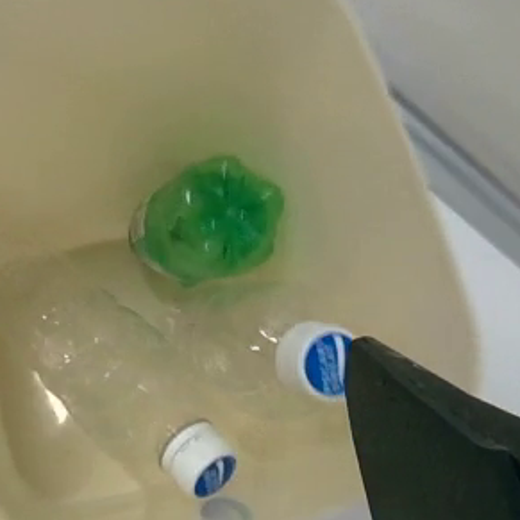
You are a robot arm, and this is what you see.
The camera sees the green bottle at a depth of 35.4 cm.
The estimated width of the green bottle is 6.8 cm.
The bin sits 26.9 cm from the camera.
